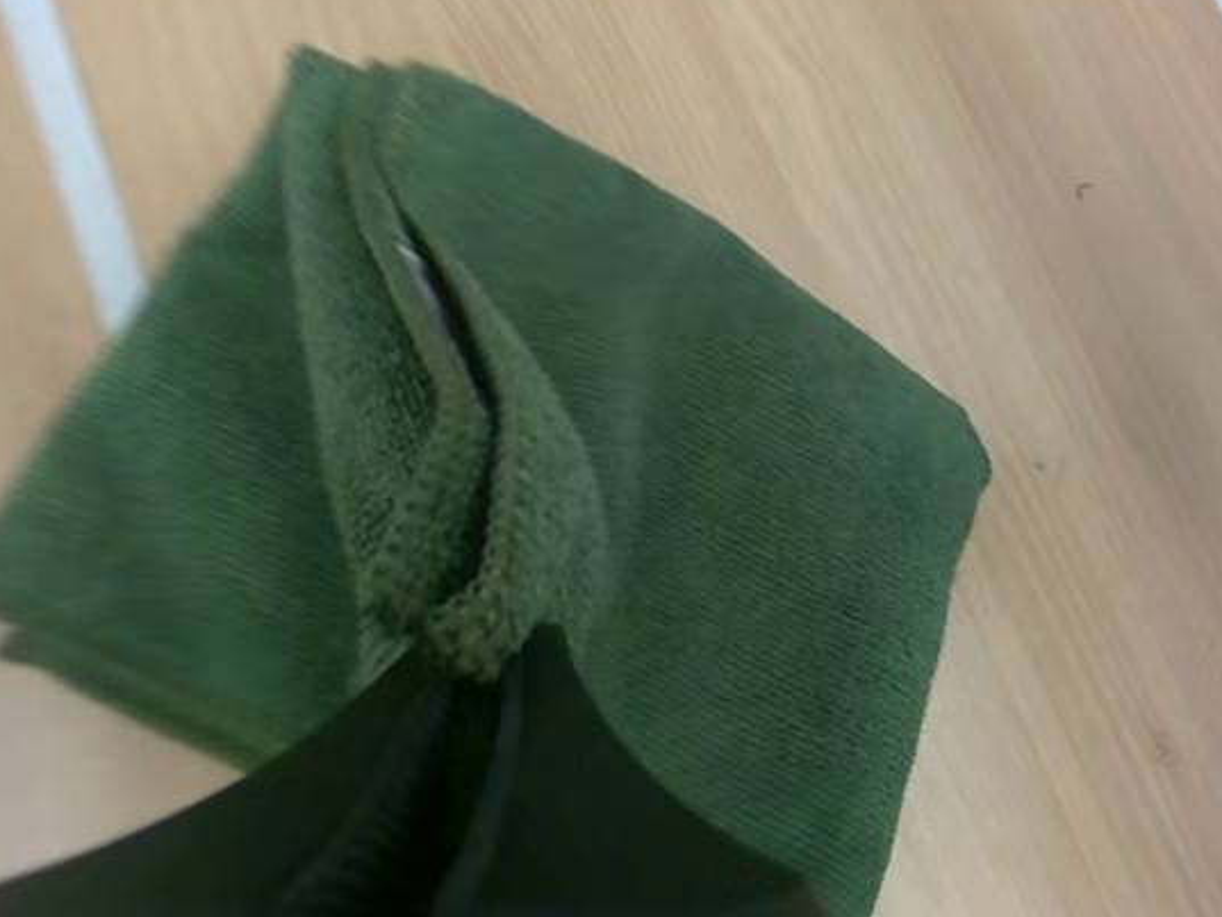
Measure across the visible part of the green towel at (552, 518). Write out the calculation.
Actual span ≈ 21.1 cm
Endpoints: (137, 322), (925, 694)
Span in the image = √((925 - 137)² + (694 - 322)²) = 871 px
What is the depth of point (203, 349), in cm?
19.8
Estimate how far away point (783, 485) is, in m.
0.229
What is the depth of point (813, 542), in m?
0.227
